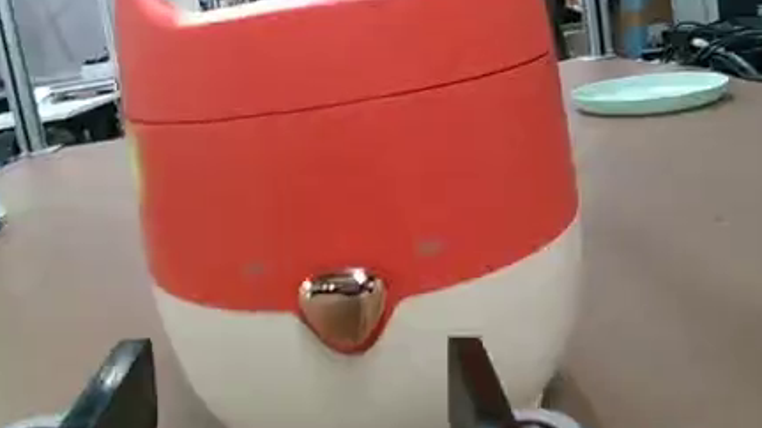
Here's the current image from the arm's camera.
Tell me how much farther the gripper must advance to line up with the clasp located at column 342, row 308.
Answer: Something like 0.046 m.
